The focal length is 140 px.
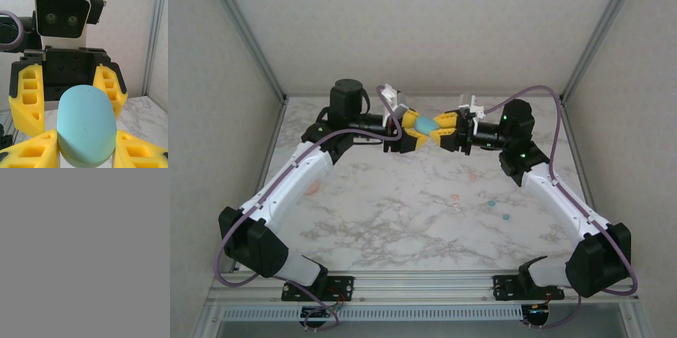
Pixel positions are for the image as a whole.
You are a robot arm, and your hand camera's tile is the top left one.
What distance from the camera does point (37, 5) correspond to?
107 millimetres

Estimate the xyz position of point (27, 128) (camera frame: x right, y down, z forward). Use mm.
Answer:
(-43, 34, 103)

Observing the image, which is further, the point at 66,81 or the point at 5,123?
the point at 5,123

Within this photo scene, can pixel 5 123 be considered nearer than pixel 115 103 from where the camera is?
No

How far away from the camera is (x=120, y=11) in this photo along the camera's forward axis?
653 millimetres

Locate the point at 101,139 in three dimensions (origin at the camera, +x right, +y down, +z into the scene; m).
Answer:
(0.011, 0.034, 0.084)

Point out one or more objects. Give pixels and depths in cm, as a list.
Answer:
- case (87, 122): 9.0 cm

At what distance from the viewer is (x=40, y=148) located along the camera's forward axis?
70mm

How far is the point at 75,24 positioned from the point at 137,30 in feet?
2.26

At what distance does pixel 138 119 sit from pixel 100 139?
0.62 m

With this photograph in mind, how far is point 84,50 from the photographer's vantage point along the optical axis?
6.47 inches

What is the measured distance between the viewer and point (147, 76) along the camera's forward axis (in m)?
0.81

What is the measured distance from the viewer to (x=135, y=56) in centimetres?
76.9

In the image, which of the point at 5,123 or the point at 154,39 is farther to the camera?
the point at 154,39

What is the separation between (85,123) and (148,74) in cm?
81.4

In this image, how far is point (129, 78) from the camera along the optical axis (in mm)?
825

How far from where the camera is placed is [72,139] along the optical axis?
0.08 metres

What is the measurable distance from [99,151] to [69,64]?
10.5 centimetres
